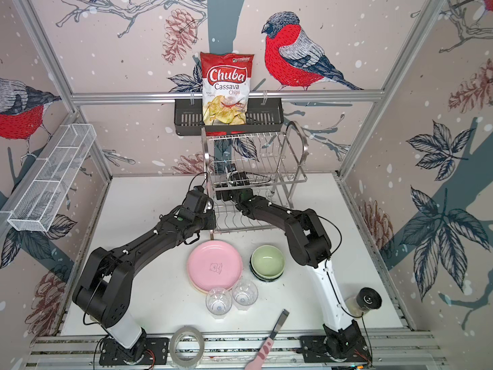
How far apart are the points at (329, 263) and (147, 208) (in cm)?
76.8
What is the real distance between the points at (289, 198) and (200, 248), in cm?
38.7
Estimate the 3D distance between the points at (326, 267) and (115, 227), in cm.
82.2
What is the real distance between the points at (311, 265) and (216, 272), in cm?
36.6
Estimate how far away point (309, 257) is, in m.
0.62
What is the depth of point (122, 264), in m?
0.48
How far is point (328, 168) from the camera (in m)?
1.26
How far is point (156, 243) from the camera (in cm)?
55.4
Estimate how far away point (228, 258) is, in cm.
90.8
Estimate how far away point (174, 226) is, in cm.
62.4
